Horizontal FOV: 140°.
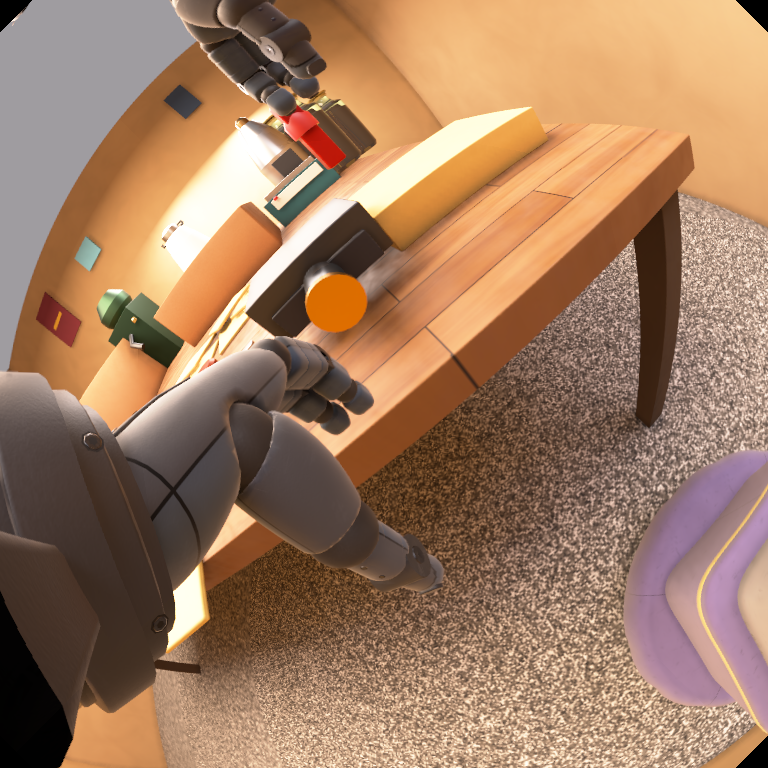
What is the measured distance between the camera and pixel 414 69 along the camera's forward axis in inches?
62.75

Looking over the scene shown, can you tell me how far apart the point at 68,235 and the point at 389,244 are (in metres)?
3.24

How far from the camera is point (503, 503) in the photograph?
0.83 m

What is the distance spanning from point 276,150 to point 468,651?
205.4cm

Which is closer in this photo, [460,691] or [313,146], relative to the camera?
[313,146]

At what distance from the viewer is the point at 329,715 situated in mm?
659

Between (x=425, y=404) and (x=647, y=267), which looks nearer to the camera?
(x=425, y=404)

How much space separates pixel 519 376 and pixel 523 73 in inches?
68.71

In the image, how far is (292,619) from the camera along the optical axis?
1.01 metres

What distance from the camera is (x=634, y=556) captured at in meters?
0.47

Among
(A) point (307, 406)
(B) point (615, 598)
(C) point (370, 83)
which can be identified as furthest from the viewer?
(C) point (370, 83)

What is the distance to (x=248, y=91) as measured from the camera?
0.410 ft

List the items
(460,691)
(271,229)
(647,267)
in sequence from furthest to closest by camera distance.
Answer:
(271,229), (460,691), (647,267)

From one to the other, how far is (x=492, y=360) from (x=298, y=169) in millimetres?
1444

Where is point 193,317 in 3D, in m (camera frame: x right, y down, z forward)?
(-0.734, -0.256, 1.037)

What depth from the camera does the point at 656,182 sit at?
0.19m

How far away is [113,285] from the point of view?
1.97 metres

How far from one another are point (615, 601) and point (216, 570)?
0.84 meters

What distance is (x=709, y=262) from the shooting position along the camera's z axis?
653 millimetres

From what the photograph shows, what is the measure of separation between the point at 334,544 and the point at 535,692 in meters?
0.91

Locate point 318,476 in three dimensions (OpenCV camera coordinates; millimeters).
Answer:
(-16, 22, 72)

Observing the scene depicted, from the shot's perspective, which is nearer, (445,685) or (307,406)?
(307,406)

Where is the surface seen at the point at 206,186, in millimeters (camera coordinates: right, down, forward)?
(-1417, -1576, 1876)
